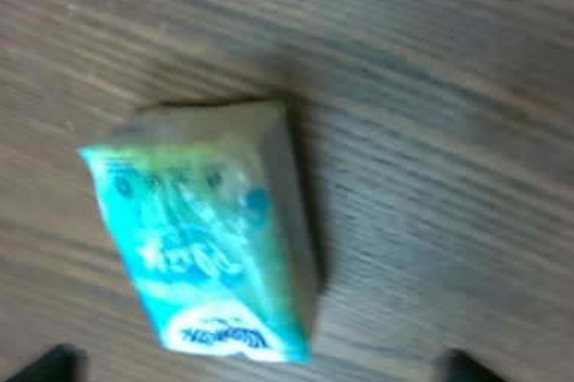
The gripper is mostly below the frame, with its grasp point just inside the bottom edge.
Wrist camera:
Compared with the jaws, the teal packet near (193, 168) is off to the left.
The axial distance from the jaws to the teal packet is 0.032 meters.
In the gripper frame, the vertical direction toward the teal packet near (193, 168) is up.
